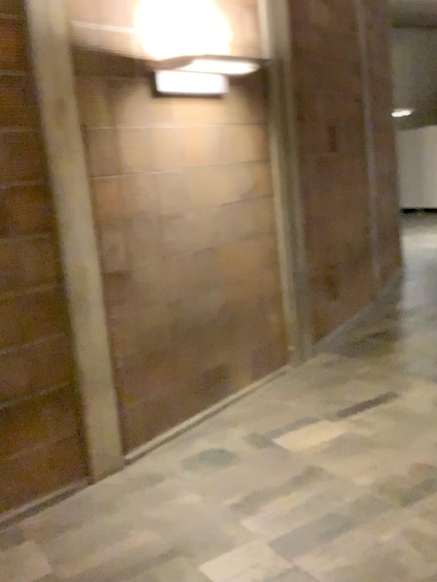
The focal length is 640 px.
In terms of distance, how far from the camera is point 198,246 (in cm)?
396

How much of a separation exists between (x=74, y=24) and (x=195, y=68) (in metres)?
0.76

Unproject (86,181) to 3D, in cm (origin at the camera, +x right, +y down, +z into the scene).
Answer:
(-67, -56, 321)

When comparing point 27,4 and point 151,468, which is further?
point 151,468

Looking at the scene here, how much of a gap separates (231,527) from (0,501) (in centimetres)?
110

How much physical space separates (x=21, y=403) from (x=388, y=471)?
1.80 meters

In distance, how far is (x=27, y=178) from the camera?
118 inches

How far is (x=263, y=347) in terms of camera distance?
179 inches

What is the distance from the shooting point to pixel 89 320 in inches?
129

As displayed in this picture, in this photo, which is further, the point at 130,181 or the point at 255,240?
the point at 255,240

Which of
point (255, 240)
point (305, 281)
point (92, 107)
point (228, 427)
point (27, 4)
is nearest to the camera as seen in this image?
point (27, 4)

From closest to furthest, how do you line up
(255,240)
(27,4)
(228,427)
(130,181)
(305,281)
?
1. (27,4)
2. (130,181)
3. (228,427)
4. (255,240)
5. (305,281)

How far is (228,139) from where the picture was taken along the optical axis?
4.14 m

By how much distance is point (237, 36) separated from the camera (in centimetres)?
422

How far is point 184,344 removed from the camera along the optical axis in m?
3.91

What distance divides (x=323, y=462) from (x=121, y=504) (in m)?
1.02

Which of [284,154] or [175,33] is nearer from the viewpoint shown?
[175,33]

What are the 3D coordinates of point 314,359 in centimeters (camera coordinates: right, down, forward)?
(73, 52, 489)

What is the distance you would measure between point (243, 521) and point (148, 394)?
107 cm

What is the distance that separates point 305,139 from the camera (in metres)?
4.85

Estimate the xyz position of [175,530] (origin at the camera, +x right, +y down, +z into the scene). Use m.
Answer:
(-0.19, 1.04, 2.83)

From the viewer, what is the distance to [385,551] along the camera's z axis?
254 cm

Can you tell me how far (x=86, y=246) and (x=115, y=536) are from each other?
1.37 meters
